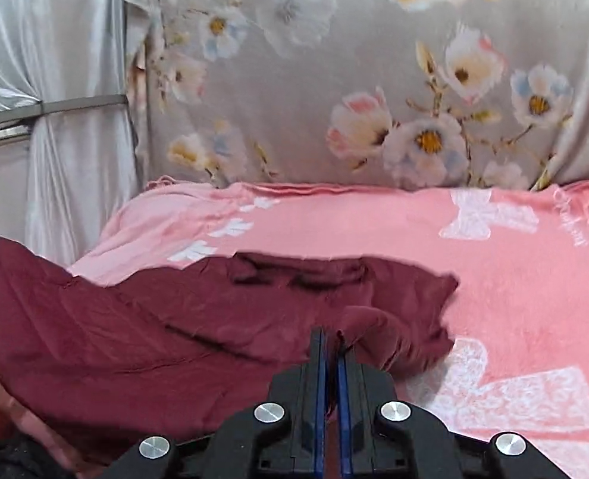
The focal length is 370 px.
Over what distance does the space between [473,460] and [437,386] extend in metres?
0.28

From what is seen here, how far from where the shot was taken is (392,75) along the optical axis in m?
0.79

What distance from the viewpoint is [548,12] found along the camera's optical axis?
581 mm

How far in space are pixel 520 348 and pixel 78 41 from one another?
4.013 feet

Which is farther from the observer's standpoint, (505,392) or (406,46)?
(406,46)

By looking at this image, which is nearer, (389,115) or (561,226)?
(561,226)

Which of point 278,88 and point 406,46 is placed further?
point 278,88

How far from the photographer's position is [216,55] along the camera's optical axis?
3.071 feet

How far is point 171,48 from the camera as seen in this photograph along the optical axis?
3.218 feet

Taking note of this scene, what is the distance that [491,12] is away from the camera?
0.64 meters

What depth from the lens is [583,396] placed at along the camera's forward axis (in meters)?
0.24

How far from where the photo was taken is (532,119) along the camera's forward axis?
0.72 metres

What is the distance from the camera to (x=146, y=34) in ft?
3.08

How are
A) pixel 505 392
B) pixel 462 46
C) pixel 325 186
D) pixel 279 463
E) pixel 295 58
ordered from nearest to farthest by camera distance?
pixel 279 463
pixel 505 392
pixel 462 46
pixel 295 58
pixel 325 186

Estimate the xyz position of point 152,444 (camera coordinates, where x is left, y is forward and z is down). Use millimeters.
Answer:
(32, 68, 45)

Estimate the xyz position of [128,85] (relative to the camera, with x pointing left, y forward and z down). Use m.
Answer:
(0.526, 0.995, -0.475)

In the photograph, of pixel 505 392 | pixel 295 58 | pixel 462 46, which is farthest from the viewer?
pixel 295 58

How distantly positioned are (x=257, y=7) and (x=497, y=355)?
93.4 cm

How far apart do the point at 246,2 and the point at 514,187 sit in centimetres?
85.8

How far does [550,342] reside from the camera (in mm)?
319

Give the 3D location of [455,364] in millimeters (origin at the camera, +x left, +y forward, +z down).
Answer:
(-162, 334, 128)

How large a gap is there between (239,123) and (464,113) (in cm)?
61.4

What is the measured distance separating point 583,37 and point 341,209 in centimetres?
76.4
